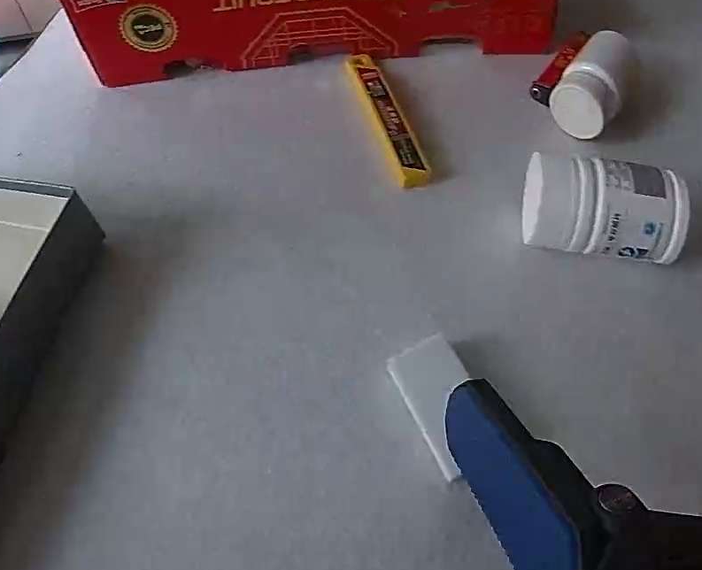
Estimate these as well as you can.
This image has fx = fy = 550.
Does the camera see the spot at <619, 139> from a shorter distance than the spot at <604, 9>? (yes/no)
Yes.

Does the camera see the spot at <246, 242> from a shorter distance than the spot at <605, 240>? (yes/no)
No.

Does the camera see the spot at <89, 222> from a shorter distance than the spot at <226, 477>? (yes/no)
No.

